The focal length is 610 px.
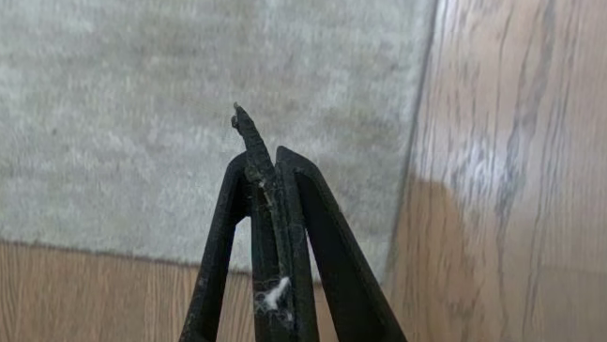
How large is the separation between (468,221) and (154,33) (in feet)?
1.163

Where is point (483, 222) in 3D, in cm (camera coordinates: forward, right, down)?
(62.7, 17.3, 5.1)

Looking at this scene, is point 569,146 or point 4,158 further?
point 569,146

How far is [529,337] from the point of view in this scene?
0.637 metres

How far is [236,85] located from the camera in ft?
1.906

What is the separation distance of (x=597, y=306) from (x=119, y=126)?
1.650 ft

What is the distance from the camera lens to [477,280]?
62.9cm

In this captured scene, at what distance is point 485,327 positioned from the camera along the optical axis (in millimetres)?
632

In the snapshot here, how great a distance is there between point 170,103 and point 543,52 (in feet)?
1.185

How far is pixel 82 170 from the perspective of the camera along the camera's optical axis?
56.6 cm

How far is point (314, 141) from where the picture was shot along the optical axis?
0.586 m

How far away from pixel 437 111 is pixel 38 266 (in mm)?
419

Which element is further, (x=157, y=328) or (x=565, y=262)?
(x=565, y=262)

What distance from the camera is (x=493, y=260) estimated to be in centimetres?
63.0

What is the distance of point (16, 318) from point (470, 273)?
17.90 inches

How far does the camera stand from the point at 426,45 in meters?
0.604

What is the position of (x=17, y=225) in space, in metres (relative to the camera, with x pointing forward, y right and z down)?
(0.562, -0.278, 0.053)

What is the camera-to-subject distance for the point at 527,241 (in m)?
0.633

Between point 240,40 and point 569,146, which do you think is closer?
point 240,40

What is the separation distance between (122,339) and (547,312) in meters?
0.424

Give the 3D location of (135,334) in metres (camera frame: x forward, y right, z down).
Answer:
(0.588, -0.168, 0.163)
